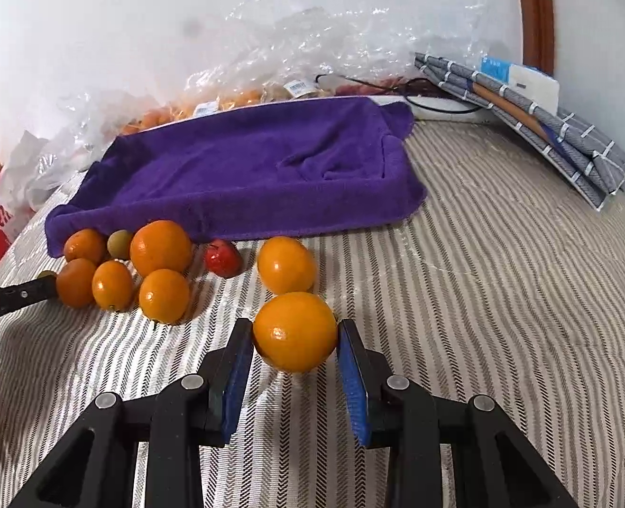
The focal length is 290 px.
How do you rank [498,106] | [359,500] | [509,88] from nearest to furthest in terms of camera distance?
[359,500]
[509,88]
[498,106]

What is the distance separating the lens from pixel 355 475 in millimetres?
94

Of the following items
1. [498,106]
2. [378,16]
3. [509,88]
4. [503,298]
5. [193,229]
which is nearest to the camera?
[503,298]

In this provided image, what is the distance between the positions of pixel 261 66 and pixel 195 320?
436 mm

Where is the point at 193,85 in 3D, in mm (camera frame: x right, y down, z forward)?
(-208, -303, 429)

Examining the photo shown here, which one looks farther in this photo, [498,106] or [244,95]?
[244,95]

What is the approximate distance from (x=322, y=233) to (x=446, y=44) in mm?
447

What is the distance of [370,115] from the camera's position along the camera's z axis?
273 millimetres

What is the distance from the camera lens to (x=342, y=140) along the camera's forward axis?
0.909 ft

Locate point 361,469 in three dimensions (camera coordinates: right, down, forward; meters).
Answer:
(0.022, 0.089, 0.096)

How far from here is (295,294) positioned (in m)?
0.12

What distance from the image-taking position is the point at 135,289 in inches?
7.23

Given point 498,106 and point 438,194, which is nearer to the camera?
point 438,194

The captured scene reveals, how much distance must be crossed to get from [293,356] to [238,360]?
23mm

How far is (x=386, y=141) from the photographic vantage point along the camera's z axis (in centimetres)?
21.8

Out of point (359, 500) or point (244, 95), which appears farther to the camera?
point (244, 95)

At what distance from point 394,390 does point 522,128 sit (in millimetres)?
319

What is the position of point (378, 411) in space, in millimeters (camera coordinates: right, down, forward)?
(18, 42, 68)

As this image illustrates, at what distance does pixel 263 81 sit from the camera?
417mm

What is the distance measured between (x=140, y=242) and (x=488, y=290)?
21.8cm

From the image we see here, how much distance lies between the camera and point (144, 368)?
5.37 inches

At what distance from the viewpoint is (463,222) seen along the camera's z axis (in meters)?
0.20

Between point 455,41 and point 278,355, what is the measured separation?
0.55 meters
